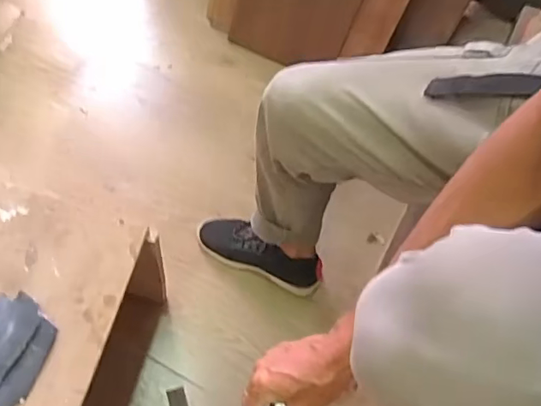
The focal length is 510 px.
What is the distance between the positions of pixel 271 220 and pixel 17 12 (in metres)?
0.978

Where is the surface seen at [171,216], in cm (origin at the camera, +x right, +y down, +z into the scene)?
(-22.4, 3.1, 111.9)

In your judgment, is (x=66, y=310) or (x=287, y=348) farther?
(x=66, y=310)

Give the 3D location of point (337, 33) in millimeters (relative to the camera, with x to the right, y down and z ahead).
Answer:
(149, -404, 1348)

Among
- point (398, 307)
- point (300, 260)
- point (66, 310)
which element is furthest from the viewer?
point (300, 260)

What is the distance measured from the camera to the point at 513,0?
1421mm

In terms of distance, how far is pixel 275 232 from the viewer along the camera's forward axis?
2.961 ft

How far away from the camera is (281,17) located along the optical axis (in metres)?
1.326

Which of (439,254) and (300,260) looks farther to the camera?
(300,260)

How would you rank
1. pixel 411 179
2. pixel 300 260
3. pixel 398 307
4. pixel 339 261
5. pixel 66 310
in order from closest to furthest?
pixel 398 307
pixel 411 179
pixel 66 310
pixel 300 260
pixel 339 261

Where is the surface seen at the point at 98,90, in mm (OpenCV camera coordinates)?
(-432, -280, 1241)

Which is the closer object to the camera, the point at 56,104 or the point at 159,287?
the point at 159,287

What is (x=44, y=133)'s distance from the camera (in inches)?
45.85

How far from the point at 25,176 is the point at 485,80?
94.5 cm

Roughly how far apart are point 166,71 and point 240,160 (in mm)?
319

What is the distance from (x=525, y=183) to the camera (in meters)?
0.422

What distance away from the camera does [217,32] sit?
1.406 m

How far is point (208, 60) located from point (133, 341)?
0.764 metres

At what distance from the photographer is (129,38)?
1.378 m

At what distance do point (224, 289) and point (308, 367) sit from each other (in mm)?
612

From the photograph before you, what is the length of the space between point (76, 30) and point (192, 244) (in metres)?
0.727

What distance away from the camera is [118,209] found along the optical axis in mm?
1103

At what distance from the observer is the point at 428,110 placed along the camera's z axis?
555mm
